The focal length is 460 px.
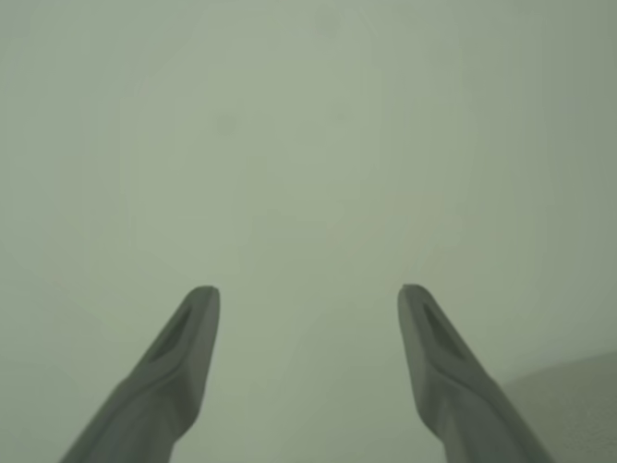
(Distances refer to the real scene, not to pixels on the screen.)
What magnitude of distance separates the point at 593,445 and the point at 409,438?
296 mm

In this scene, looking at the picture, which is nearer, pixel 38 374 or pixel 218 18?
pixel 218 18

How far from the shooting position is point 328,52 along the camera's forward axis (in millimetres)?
519

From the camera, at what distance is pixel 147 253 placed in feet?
1.988

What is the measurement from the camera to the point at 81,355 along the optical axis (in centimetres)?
65.4

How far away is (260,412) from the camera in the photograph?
62.7 cm

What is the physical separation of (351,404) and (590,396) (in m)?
0.304

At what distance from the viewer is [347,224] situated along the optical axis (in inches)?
21.90

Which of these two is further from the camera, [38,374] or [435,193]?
[38,374]

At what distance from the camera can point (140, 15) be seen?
21.42 inches

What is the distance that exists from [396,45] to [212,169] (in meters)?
0.255

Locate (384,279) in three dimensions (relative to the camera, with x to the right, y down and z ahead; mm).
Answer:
(95, 60, 560)

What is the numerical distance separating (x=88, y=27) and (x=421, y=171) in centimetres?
42.4

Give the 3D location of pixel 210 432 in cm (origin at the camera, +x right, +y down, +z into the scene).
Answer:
(-15.0, 30.2, 64.6)

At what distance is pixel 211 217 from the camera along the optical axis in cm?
58.3

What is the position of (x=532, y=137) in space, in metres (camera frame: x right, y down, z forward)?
(0.248, -0.105, 0.501)

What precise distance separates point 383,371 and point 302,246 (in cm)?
20.2

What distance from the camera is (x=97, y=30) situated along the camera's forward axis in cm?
55.5

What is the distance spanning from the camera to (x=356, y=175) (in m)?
0.542

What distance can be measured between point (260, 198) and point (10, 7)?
1.211ft
